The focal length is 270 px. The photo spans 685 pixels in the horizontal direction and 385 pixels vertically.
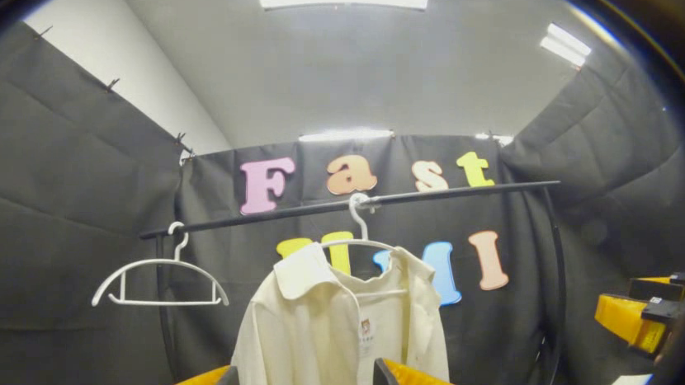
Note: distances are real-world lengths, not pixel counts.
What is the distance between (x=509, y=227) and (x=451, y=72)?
75.11 inches

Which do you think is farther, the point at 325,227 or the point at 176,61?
the point at 176,61

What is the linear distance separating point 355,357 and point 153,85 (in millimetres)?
2543

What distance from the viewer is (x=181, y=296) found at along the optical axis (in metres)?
0.856

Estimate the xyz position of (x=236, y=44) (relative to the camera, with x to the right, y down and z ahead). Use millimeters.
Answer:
(-916, -1691, 2048)

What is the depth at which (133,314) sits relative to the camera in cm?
63.9

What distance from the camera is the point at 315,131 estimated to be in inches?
126.40

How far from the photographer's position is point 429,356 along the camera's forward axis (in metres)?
0.382

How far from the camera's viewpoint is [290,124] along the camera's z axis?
10.236ft

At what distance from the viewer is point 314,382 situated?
26.7cm

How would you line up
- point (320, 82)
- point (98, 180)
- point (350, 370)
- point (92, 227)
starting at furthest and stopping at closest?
point (320, 82), point (98, 180), point (92, 227), point (350, 370)

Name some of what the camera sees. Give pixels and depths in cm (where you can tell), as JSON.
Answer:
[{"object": "empty white hanger", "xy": [159, 281]}, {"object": "black rail", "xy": [323, 208], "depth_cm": 49.2}]

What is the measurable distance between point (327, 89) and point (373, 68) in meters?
0.567

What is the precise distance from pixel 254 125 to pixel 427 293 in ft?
10.380

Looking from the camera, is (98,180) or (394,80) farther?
(394,80)

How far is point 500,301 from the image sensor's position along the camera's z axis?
0.912m

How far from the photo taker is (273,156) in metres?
1.374

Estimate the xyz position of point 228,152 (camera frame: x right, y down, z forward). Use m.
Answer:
(-0.634, -0.282, 1.392)
